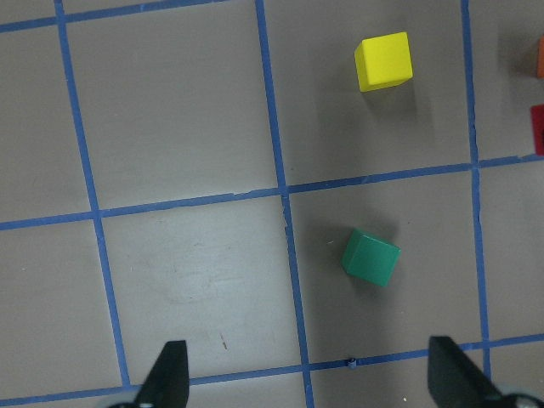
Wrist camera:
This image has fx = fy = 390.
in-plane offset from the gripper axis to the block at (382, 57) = 10.3 centimetres right, 18.7 centimetres up
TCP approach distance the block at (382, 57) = 29.2 centimetres
